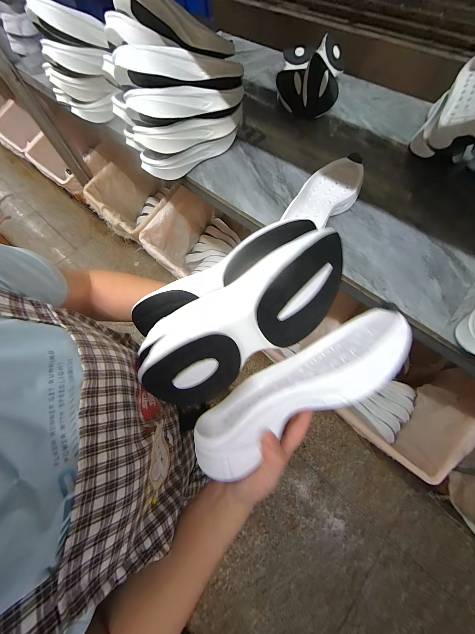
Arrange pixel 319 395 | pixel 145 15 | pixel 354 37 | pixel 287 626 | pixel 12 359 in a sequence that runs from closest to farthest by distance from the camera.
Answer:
pixel 12 359 → pixel 319 395 → pixel 145 15 → pixel 287 626 → pixel 354 37

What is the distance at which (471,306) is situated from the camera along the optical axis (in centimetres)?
40.7

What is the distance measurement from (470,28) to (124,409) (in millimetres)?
2106

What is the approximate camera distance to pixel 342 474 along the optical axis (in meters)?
1.088

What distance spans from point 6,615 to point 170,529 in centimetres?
14.5

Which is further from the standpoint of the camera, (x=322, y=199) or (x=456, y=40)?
(x=456, y=40)

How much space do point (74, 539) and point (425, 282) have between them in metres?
0.579

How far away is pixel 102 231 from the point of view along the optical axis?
179.8 cm

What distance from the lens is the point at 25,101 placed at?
1006 millimetres

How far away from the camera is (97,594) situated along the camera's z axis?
0.166 meters

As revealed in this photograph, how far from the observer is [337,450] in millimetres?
1125

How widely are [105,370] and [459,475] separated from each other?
43.55 inches

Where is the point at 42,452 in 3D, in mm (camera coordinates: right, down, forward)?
(-148, 103, 177)

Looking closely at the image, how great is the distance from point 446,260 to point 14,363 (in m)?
0.640

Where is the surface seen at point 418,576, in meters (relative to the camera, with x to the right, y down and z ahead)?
(0.719, 1.031, 0.925)

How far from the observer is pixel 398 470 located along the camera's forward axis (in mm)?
1048

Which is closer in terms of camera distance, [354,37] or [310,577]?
[310,577]

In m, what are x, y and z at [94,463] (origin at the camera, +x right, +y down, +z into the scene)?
(-0.113, 0.115, 0.183)

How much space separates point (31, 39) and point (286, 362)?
1.443 meters

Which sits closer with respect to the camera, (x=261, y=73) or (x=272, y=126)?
(x=272, y=126)

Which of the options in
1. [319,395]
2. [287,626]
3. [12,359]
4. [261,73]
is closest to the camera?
[12,359]

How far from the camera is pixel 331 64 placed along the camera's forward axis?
0.672 m

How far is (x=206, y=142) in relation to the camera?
555mm
